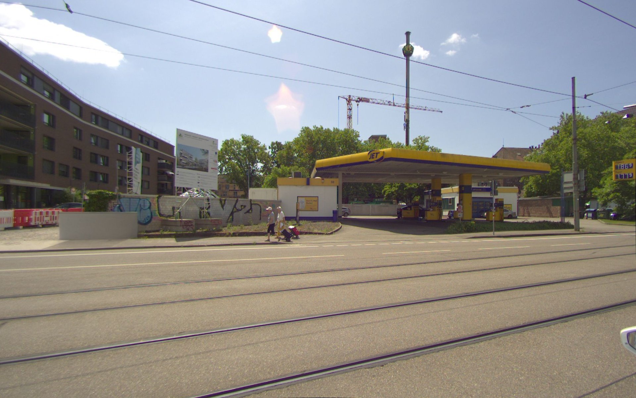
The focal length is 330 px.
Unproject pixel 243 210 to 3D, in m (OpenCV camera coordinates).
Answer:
(-5.50, 0.61, 23.40)

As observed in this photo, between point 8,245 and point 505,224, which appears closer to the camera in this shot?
point 8,245

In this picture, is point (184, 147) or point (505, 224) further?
point (505, 224)

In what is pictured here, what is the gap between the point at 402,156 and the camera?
23886 millimetres

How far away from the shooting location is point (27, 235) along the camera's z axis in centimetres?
1459

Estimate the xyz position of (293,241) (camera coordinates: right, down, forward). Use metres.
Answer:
(-1.18, 1.70, 14.40)

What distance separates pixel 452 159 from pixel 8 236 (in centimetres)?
2699

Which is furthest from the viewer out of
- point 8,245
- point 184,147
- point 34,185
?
point 34,185

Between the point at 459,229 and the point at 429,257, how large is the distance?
14.3 metres

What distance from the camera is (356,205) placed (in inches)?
2364

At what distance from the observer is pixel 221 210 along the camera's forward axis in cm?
2172

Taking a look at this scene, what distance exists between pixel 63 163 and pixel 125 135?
18.6 m

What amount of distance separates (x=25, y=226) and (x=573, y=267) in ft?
84.5

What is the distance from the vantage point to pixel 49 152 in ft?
138

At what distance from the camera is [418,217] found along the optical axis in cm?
3188

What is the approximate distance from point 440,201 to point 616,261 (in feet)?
77.9

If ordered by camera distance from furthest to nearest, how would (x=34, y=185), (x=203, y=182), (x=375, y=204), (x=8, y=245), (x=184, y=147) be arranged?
(x=375, y=204) > (x=34, y=185) > (x=203, y=182) > (x=184, y=147) > (x=8, y=245)

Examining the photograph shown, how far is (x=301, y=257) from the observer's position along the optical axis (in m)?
9.34

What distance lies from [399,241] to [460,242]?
2.44 meters

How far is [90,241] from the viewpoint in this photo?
13.1m

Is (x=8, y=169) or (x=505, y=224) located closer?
(x=505, y=224)

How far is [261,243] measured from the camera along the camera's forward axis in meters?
13.3

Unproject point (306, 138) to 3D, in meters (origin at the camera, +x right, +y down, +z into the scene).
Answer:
(-3.10, -13.24, 71.06)
